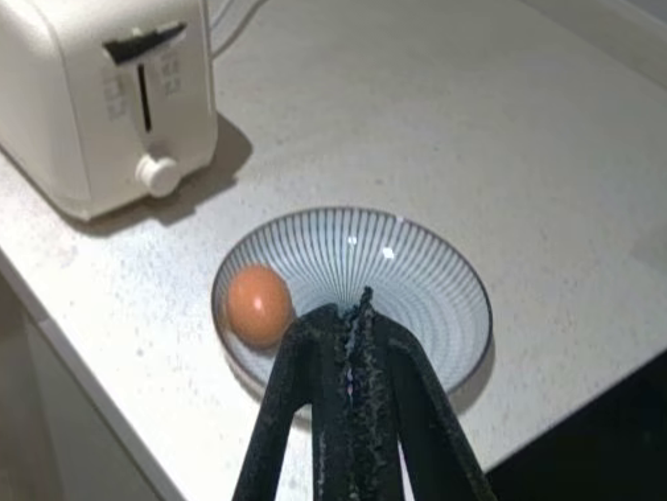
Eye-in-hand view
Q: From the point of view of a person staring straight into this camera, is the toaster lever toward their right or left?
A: Right.
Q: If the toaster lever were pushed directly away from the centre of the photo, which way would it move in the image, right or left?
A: Left.
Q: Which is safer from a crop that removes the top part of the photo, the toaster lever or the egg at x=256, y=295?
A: The egg.
